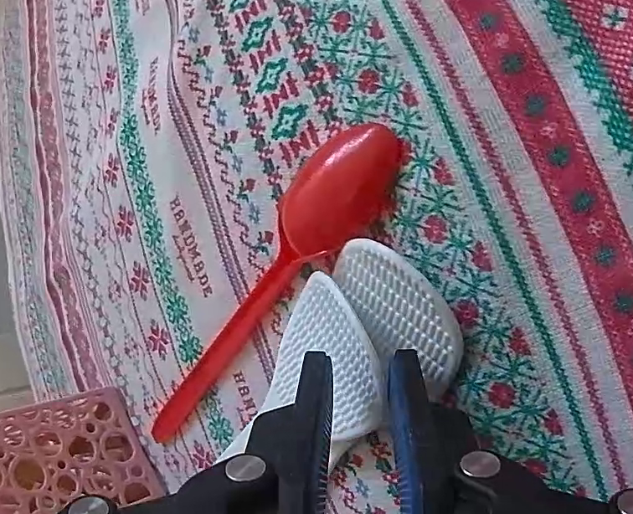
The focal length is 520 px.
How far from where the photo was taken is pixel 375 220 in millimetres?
137

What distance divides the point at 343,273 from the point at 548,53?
0.077 metres

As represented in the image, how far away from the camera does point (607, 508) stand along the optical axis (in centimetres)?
6.6

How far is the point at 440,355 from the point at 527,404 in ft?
0.082

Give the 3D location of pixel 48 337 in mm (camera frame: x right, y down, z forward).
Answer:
(-198, 60, 339)

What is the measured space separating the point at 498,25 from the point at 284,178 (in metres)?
0.080

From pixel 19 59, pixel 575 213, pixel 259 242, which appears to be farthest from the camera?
pixel 19 59

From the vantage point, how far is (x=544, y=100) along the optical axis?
0.103 meters

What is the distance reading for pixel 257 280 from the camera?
17.4 centimetres

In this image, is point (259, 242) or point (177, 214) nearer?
point (259, 242)

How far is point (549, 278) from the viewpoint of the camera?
4.21 inches

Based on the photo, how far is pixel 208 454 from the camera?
21.1cm

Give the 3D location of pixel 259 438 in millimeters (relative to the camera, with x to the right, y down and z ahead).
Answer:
(-11, 34, 93)

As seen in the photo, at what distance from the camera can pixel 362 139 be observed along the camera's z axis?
0.132m

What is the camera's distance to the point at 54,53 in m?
0.315

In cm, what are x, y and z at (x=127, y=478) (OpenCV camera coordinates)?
(-10.0, 11.6, 23.9)

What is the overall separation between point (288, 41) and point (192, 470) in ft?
0.616

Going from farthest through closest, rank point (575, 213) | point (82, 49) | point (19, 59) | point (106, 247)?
point (19, 59), point (82, 49), point (106, 247), point (575, 213)

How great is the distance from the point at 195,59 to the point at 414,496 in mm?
169

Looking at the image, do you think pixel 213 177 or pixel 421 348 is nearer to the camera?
pixel 421 348

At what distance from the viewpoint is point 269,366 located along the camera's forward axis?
0.174m

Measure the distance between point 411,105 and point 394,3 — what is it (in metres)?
0.029

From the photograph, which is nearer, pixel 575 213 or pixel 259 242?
pixel 575 213
